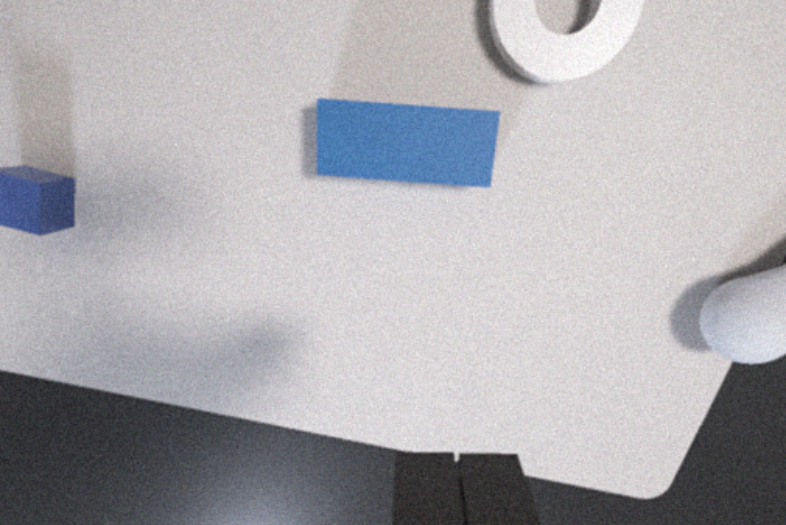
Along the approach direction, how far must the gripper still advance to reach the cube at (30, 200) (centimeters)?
18.0 cm or so.
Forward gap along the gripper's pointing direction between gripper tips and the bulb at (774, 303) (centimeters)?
Something like 15.5 cm.
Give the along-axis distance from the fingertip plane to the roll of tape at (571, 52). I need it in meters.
Close to 0.183 m.
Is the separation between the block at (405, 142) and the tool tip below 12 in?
yes
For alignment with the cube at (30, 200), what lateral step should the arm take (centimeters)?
Roughly 21.9 cm left for the cube at (30, 200).
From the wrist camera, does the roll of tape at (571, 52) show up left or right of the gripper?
Right, judging by the image.
